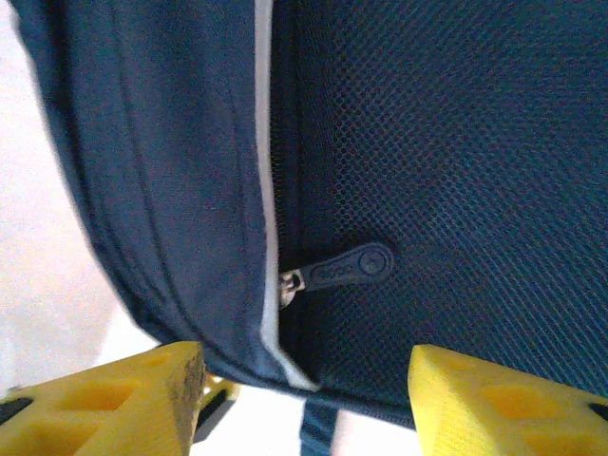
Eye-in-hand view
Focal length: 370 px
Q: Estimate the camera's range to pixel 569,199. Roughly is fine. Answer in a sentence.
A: In camera coordinates, pixel 569,199 has a depth of 0.11 m.
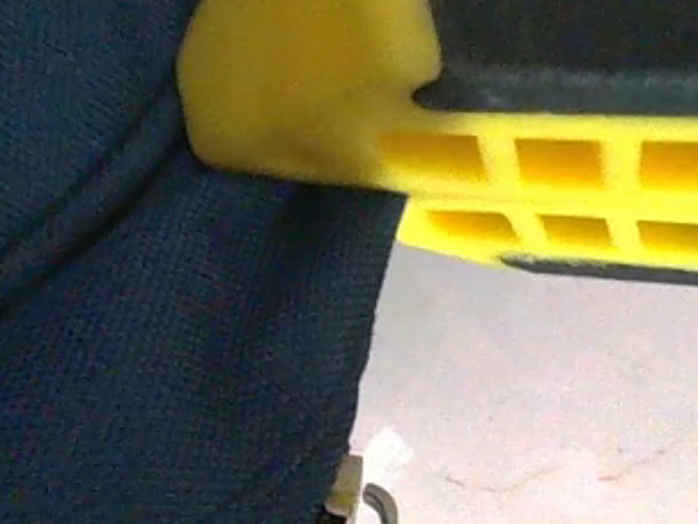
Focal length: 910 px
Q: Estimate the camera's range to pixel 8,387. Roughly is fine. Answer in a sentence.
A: In camera coordinates, pixel 8,387 has a depth of 0.08 m.
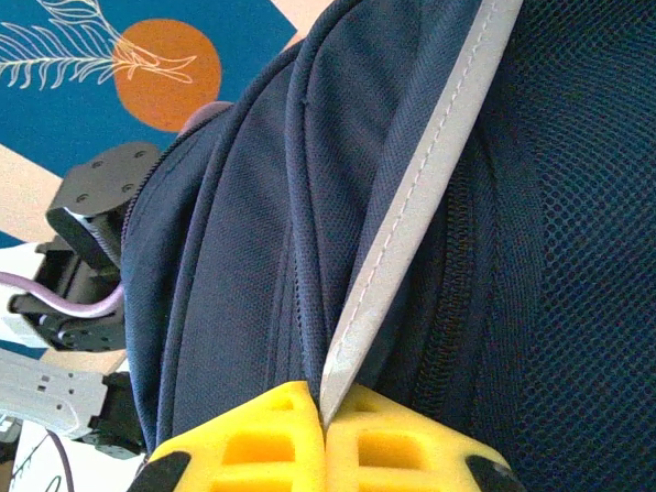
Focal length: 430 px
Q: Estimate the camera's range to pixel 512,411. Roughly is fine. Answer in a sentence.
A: In camera coordinates, pixel 512,411 has a depth of 0.10 m.
